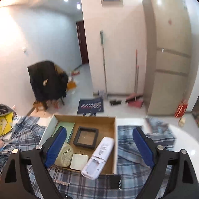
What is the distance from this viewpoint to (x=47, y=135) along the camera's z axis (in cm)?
28.0

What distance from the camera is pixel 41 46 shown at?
169.6 cm

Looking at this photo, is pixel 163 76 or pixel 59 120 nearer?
pixel 59 120

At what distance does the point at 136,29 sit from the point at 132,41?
214 mm

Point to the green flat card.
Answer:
[68,130]

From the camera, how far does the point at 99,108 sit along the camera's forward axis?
5.062 ft

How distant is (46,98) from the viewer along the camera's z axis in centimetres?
138.6

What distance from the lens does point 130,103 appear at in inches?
57.75

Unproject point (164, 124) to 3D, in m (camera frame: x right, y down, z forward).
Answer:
(0.240, 0.090, 0.276)

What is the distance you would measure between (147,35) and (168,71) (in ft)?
2.03

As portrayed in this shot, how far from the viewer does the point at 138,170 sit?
0.611 ft

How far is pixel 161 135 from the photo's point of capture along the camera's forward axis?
0.23m

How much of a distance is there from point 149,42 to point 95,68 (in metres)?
0.96

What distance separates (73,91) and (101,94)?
28.27 inches

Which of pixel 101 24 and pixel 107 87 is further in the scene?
pixel 107 87

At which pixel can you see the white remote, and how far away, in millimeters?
[99, 157], 202 millimeters

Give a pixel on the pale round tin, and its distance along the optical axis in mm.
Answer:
[64, 154], 198 mm

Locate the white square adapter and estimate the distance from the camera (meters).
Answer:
(78,161), 0.209 meters

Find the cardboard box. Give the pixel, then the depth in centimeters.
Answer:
(115, 137), 25.9 centimeters

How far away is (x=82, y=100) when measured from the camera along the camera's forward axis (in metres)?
1.75

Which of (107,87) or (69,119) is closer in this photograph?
(69,119)

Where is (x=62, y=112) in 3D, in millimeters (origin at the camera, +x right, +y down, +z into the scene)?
(-654, 216, 1554)
